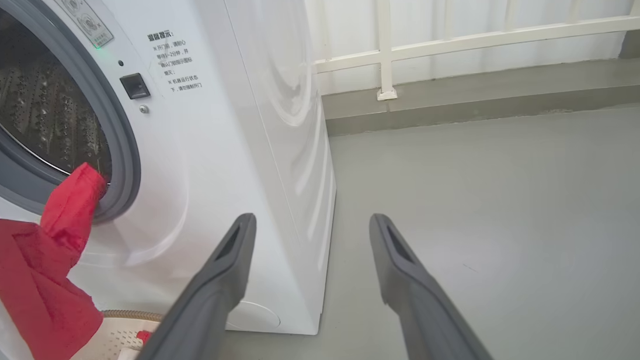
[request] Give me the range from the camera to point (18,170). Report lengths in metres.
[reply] 0.419 metres.
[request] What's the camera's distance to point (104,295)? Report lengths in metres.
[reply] 0.500 metres.
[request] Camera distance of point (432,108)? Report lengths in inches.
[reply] 42.6 inches.
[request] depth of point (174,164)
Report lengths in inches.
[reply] 12.4 inches.
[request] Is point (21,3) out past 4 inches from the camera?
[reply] Yes.
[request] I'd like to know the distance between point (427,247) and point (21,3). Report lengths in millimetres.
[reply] 729 millimetres.
